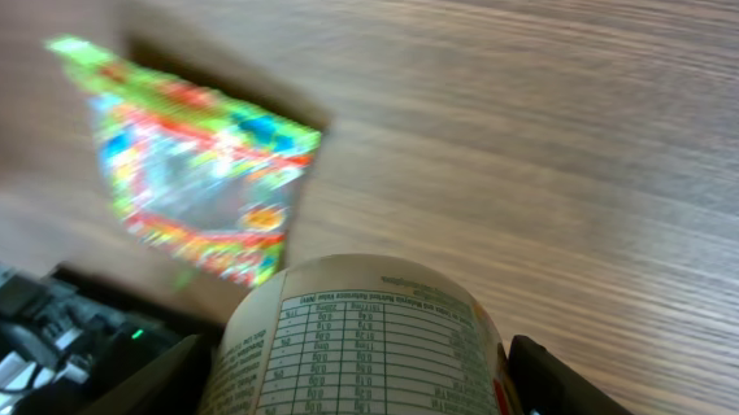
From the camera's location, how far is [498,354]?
0.085 m

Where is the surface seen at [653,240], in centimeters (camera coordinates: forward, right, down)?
(20.7, 13.8, 1.6)

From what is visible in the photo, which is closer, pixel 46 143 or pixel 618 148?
pixel 618 148

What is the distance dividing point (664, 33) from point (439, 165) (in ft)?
0.344

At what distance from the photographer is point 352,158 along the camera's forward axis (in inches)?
9.19

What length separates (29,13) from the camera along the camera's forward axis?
239 millimetres

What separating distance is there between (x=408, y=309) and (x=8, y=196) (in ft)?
1.573

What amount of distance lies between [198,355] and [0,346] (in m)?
2.285

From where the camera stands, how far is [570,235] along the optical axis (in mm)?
220

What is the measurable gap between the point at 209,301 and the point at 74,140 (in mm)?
181

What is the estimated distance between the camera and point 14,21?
0.810 ft

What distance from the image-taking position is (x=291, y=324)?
7.5 centimetres

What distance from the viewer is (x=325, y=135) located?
0.750ft

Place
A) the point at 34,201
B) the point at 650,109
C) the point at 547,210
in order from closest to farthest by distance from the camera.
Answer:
the point at 650,109 < the point at 547,210 < the point at 34,201

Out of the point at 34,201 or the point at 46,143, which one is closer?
the point at 46,143

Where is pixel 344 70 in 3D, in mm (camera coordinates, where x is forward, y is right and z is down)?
(201, -12, -66)

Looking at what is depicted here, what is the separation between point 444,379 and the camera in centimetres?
6.9

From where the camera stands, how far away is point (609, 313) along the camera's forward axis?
0.806ft

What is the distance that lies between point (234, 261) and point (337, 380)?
24.3 centimetres

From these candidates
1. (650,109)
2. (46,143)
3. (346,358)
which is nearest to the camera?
(346,358)

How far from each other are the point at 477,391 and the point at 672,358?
250mm

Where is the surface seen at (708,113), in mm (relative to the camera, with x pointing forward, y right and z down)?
(164, 131, -36)

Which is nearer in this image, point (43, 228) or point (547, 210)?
point (547, 210)
